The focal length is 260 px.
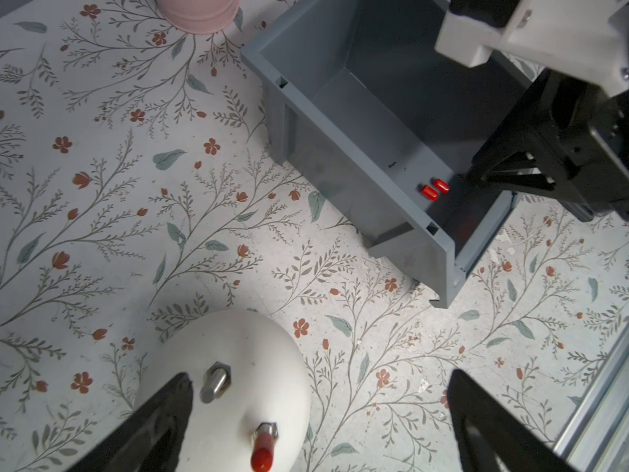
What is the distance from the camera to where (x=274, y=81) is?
17.9 centimetres

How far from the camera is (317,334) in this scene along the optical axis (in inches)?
10.54

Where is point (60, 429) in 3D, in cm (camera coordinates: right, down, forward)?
(-21.8, 15.5, 22.7)

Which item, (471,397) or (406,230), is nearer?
(471,397)

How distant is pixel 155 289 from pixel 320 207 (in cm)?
18.0

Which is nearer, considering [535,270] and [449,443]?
[449,443]

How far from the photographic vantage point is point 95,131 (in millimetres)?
271

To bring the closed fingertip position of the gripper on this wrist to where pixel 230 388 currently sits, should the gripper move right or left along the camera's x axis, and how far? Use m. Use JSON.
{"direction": "left", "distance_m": 0.047}

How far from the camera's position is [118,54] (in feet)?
0.942

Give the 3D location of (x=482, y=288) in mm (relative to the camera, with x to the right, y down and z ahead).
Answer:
(191, 55, 300)

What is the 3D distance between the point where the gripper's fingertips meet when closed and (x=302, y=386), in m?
0.093

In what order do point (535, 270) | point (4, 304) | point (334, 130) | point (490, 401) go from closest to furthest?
point (490, 401) → point (334, 130) → point (4, 304) → point (535, 270)

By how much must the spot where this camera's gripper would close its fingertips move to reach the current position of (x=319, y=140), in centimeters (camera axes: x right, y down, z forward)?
(0.3, -11.9, 10.7)

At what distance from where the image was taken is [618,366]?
12.08 inches

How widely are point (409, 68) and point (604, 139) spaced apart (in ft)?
0.601

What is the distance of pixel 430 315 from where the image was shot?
0.286 metres

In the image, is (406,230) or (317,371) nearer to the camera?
(406,230)

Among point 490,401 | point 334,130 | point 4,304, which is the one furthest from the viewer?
point 4,304

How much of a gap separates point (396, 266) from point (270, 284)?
5.35 inches

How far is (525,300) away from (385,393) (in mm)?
193

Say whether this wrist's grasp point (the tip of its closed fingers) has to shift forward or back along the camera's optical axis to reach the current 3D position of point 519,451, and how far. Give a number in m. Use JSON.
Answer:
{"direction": "back", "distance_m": 0.033}

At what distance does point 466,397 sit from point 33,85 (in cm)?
42.8

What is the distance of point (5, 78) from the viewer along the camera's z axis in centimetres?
26.7

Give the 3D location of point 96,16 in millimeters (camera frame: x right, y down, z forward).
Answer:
(-239, -226, 291)

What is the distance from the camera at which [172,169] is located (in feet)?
0.903

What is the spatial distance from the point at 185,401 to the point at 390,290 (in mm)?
231

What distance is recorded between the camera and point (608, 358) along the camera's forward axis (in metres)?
0.306
